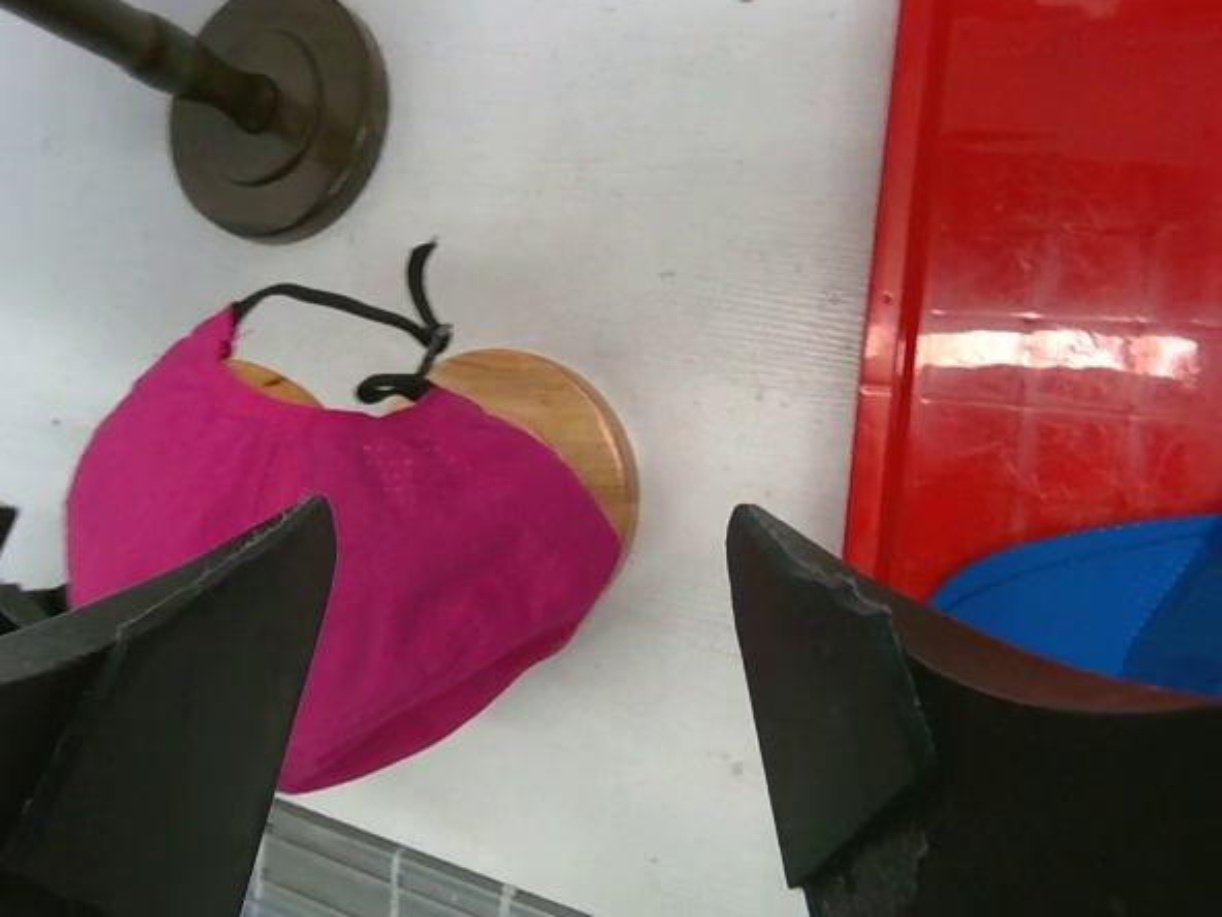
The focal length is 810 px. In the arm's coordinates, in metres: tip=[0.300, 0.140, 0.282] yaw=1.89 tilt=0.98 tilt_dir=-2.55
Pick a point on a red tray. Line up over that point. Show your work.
Red tray: at (1041, 385)
Where the gripper would land: (753, 488)
Error right in the picture ~ 0.125 m
Error up in the picture ~ 0.048 m
Picture right, in the arm's axes = (cos(yaw), sin(yaw)) = (cos(1.89), sin(1.89)) = (-0.314, 0.949)
Picture up, in the arm's axes = (-sin(yaw), cos(yaw)) = (-0.949, -0.314)
Move = error right * picture right + error up * picture up = 0.125 * (-0.314, 0.949) + 0.048 * (-0.949, -0.314) = (-0.085, 0.104) m
Target = tip + move = (0.300, 0.140) + (-0.085, 0.104) = (0.215, 0.244) m
Length of the move = sqrt((-0.085)**2 + 0.104**2) = 0.134 m
Already lined up (within 0.02 m)? 0.134 >= 0.02, so no
